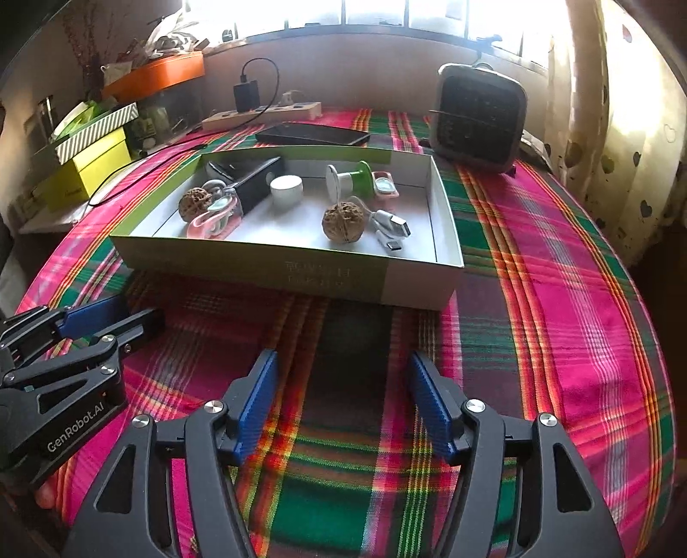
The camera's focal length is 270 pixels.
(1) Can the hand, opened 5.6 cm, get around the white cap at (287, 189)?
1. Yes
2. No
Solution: 1
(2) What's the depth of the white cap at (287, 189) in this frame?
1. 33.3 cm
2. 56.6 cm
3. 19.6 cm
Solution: 3
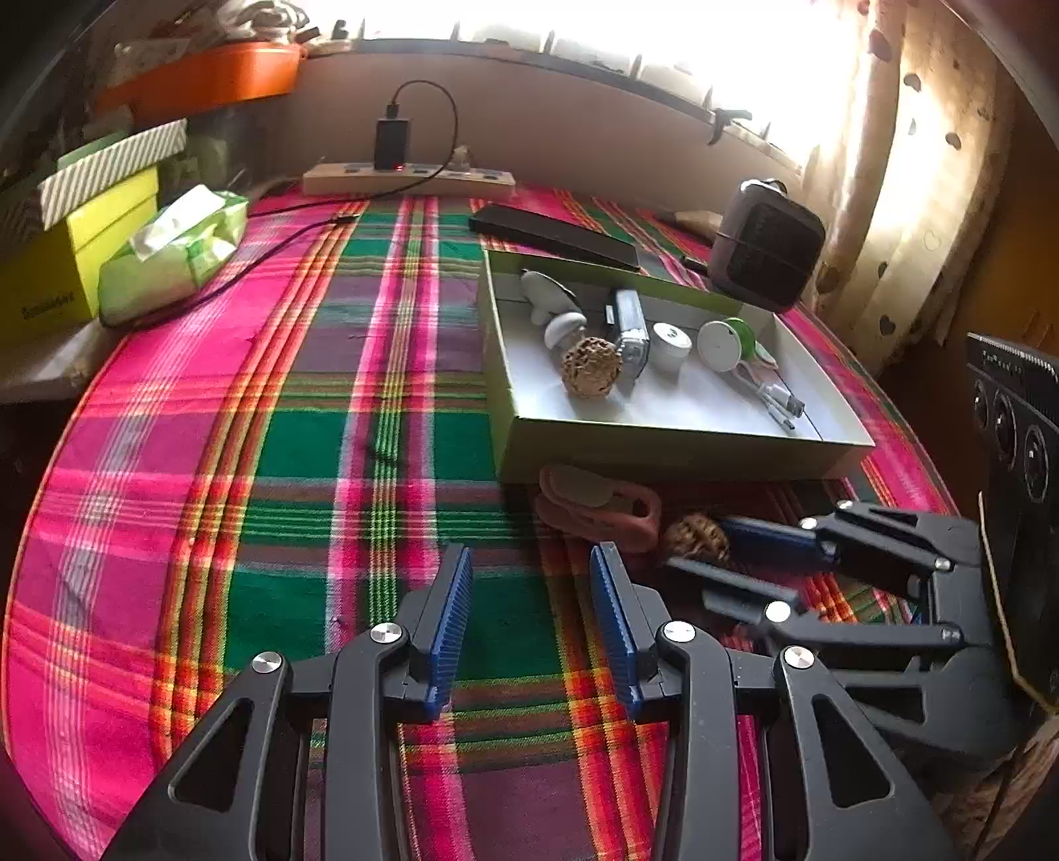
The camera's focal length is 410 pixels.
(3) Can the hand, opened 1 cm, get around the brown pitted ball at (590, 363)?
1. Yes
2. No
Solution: 2
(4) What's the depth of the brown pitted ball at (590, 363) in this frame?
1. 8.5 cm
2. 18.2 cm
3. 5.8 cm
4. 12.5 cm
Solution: 2
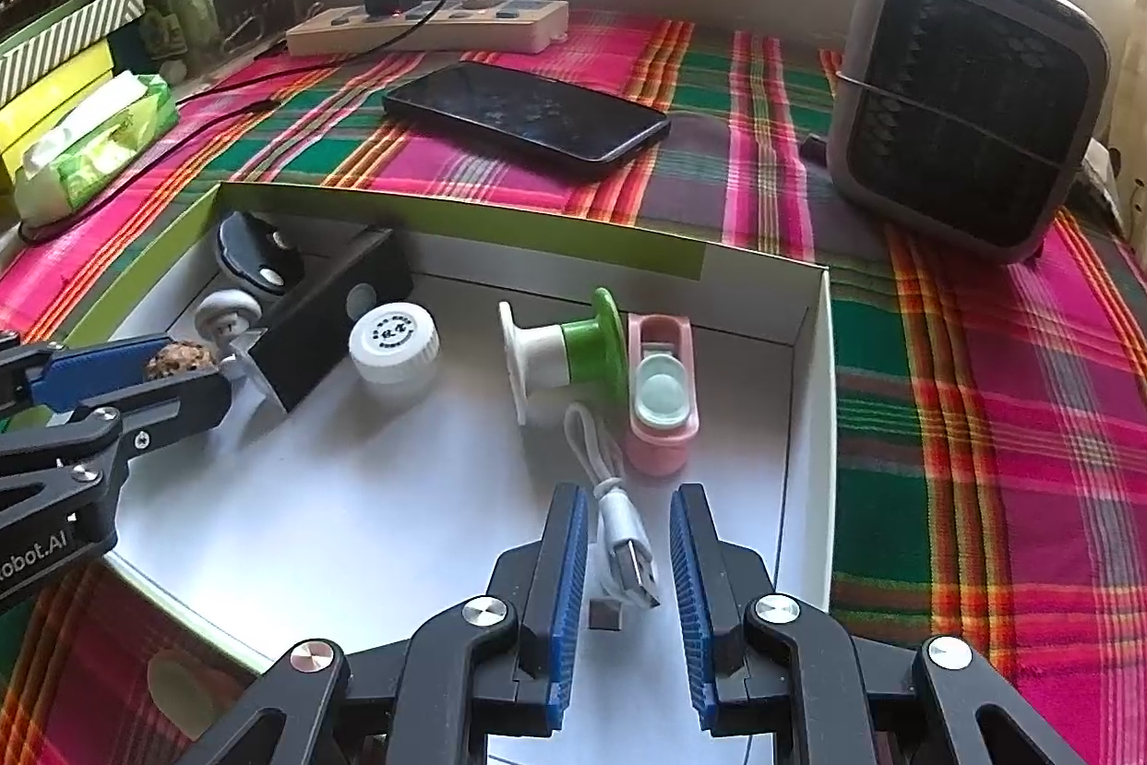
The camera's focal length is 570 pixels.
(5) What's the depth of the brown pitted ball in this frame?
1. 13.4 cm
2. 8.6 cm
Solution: 1
